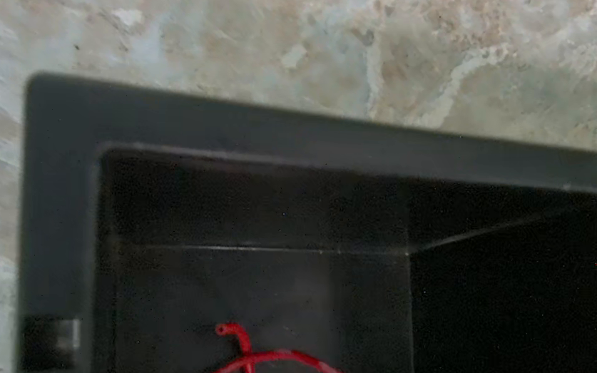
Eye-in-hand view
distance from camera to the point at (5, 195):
13.5 centimeters
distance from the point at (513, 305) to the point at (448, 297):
2.7 centimeters
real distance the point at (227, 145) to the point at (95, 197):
2.0 centimeters
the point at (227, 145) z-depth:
7.7 centimeters
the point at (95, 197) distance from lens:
6.8 centimeters
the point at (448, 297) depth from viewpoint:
14.6 centimeters
